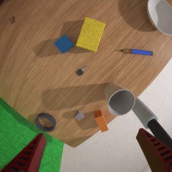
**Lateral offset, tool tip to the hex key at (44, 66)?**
left: 14.4 centimeters

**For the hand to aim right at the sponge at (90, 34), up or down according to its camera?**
up

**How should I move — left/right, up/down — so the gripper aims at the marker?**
right: 19.4 centimeters, up: 10.0 centimeters

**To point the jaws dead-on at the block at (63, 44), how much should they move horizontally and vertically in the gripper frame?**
left: 6.3 centimeters, up: 11.0 centimeters

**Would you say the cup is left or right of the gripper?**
right

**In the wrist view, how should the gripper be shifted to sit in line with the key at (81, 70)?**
left: 1.0 centimeters, up: 2.0 centimeters

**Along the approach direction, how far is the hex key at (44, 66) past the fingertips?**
27.8 centimeters

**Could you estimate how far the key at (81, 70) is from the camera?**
34.1 centimeters

